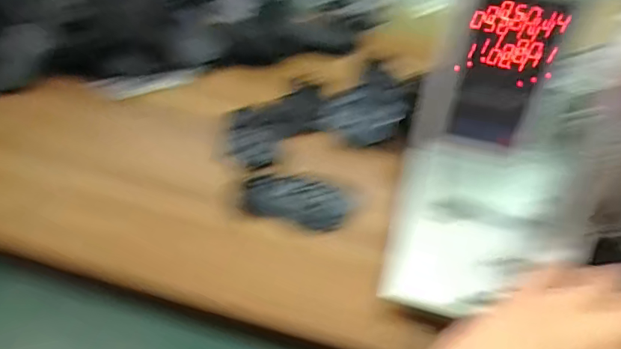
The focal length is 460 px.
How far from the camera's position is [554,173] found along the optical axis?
1.425 feet

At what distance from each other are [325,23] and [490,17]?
37.9 cm

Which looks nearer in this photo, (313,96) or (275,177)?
(275,177)

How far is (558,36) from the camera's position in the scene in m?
0.404

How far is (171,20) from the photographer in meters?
0.706

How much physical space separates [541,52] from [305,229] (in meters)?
0.265

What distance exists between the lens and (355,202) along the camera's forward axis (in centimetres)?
46.0

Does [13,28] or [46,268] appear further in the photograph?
[13,28]

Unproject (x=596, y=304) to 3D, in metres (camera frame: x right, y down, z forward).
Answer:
(0.147, 0.067, 0.238)

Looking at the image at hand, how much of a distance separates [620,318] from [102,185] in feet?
1.878

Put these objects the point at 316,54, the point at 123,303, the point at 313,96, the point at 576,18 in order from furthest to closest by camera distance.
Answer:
the point at 316,54 → the point at 123,303 → the point at 313,96 → the point at 576,18

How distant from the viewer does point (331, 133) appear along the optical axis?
54.5 cm

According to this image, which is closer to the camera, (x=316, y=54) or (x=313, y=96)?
(x=313, y=96)

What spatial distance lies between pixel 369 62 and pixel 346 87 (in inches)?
2.92

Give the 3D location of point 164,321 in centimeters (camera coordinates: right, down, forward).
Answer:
(-22.6, 22.8, 71.9)

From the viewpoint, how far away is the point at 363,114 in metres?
0.568

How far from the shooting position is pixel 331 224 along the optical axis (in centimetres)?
43.7

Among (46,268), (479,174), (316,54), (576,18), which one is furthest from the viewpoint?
(316,54)

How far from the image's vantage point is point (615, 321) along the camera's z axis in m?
0.230

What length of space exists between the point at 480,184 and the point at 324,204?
149mm

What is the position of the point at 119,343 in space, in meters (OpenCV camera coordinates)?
(-0.287, 0.253, 0.696)

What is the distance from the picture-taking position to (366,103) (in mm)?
584

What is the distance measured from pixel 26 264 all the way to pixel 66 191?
129mm
